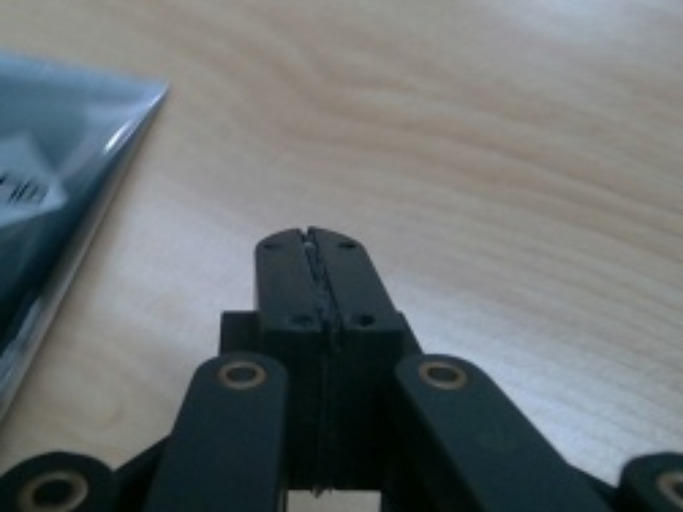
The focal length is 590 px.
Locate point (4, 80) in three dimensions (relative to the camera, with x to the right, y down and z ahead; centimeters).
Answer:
(-10.4, -5.5, 16.9)

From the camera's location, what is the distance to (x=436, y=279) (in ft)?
0.557

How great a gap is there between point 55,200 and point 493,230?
0.122 m

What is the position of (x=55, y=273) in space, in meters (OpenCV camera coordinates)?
(-0.072, 0.005, 0.142)

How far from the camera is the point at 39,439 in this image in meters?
0.140

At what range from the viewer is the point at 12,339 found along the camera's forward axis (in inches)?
5.14

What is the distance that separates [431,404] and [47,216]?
0.117 metres

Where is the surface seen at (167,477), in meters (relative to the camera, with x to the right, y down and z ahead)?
(-0.016, 0.020, 0.053)

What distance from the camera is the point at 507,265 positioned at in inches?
6.85

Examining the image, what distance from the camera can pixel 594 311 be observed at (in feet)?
0.564

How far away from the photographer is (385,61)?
19.7 cm

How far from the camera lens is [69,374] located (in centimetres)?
14.7

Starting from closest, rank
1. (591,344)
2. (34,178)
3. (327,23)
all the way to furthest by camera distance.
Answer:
1. (34,178)
2. (591,344)
3. (327,23)

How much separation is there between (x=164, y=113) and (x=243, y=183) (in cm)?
3.6

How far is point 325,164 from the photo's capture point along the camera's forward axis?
0.589 feet

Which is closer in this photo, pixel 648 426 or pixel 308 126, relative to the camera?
pixel 648 426

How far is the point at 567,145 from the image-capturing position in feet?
0.630

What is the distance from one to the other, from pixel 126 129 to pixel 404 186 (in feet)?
0.278

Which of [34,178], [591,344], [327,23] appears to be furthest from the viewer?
[327,23]

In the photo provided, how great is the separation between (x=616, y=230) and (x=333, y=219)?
81 millimetres

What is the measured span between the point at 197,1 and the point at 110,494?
18.5 cm

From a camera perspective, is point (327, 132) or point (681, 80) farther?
point (681, 80)

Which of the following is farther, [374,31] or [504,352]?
[374,31]
